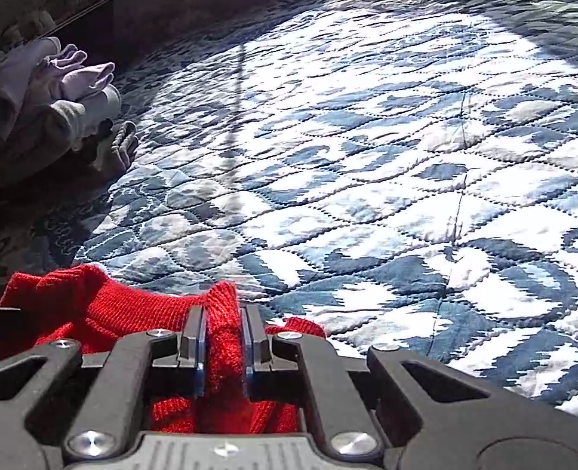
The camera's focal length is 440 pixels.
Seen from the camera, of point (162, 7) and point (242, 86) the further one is point (162, 7).
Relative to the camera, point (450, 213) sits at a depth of 27.9 cm.
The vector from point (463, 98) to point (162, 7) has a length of 104.3 cm.
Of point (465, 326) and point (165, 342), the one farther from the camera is point (465, 326).
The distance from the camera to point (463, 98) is 37.4 cm.
